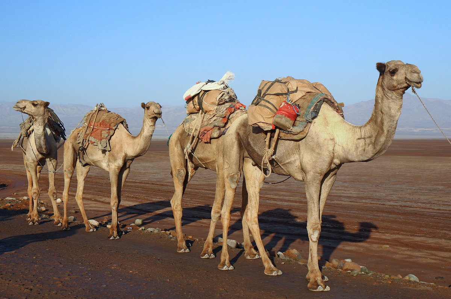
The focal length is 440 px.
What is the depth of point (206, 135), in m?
8.352
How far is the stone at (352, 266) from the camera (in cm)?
704.7
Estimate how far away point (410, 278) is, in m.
6.562
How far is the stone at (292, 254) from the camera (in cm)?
803.1
